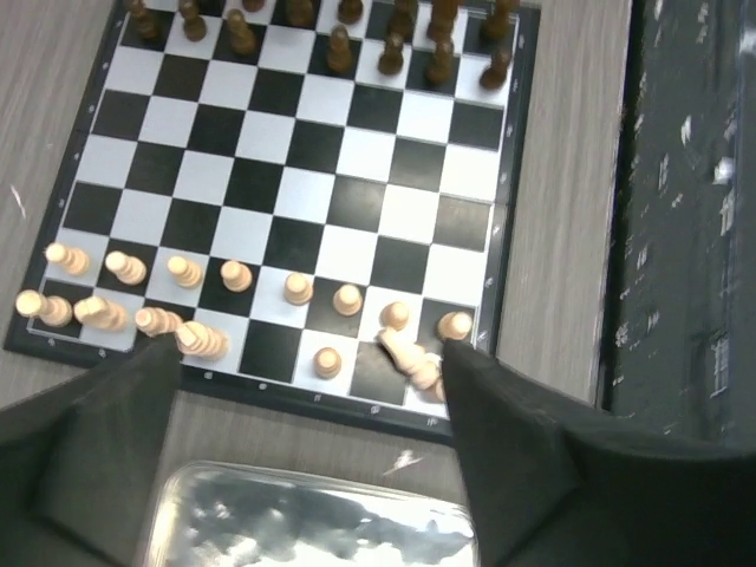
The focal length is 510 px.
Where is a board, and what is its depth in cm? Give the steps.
Location: (273, 164)
Edge pixels: (62, 165), (509, 227)
Apparent size = √((509 − 62)² + (227 − 165)²) = 451 px
Actual size ≈ 27.7 cm
Distance from the camera = focal length × actual size ÷ apparent size = 510 × 27.7 ÷ 451 = 31.3 cm
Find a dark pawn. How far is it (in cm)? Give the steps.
Location: (495, 73)
Edge pixels: (485, 89), (509, 54)
Apparent size = √((509 − 485)² + (89 − 54)²) = 42 px
Actual size ≈ 2.4 cm
Distance from the camera = focal length × actual size ÷ apparent size = 510 × 2.4 ÷ 42 = 29.1 cm
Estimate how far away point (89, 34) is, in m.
0.357
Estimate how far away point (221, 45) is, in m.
0.332
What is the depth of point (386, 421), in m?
0.280
